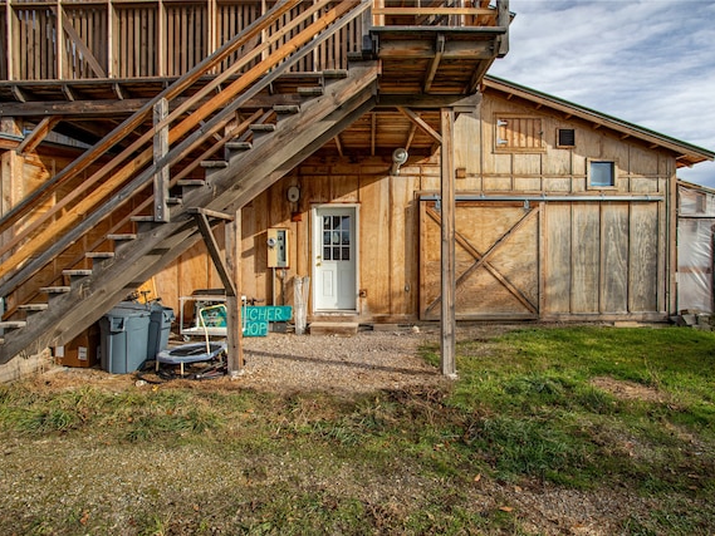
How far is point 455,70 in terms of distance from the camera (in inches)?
207

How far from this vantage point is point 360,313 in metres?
9.04

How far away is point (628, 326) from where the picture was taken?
8.85m

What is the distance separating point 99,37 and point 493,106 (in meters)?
6.75

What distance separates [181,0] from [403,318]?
20.6ft

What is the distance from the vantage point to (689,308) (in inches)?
358

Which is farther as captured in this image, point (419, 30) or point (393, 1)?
point (393, 1)

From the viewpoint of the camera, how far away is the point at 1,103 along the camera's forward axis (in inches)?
249

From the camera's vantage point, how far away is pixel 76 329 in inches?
218

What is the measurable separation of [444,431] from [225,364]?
3170 mm

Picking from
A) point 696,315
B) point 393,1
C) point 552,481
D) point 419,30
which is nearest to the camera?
point 552,481

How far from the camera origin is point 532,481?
3.08 metres

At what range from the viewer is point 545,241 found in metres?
9.09

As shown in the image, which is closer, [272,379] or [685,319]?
[272,379]

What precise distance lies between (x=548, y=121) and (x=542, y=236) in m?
2.32

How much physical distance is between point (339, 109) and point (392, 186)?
362cm

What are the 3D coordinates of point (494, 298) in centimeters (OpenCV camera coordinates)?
(274, 60, 907)

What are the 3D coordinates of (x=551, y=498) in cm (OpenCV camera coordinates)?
(122, 146, 285)

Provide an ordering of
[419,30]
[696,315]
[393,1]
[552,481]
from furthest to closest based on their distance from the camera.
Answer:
[696,315] → [393,1] → [419,30] → [552,481]

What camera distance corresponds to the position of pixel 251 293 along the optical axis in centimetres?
916

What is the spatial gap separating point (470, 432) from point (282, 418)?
169 centimetres

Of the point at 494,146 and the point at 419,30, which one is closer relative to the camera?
the point at 419,30

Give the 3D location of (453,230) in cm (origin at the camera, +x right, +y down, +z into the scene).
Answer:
(116, -46, 550)
